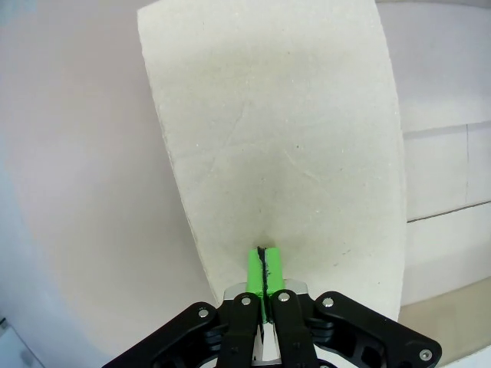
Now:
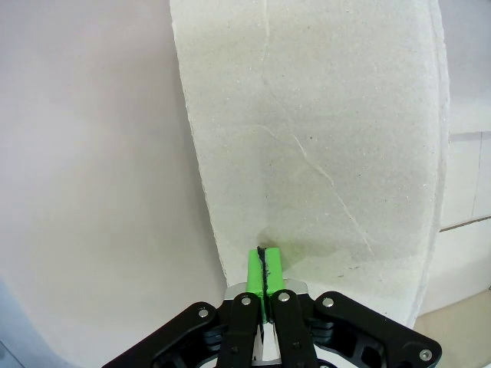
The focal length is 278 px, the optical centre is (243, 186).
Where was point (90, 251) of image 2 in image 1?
[135, 240]
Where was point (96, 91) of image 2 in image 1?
[142, 109]
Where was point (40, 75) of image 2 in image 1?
[92, 96]
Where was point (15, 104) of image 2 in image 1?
[70, 120]
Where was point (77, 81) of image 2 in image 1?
[125, 101]
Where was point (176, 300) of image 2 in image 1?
[208, 282]
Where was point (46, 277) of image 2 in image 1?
[93, 268]
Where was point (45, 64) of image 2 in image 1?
[97, 88]
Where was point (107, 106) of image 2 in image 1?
[151, 120]
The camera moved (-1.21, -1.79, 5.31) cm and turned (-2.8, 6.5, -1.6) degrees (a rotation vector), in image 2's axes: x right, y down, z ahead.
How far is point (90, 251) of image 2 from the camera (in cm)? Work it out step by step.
Match in image 1: (135, 240)
Lens distortion: too large to triangulate
Estimated depth ≈ 23.9 cm
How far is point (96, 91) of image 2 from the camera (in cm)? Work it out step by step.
Match in image 1: (142, 109)
Lens distortion: too large to triangulate
Estimated depth ≈ 18.3 cm
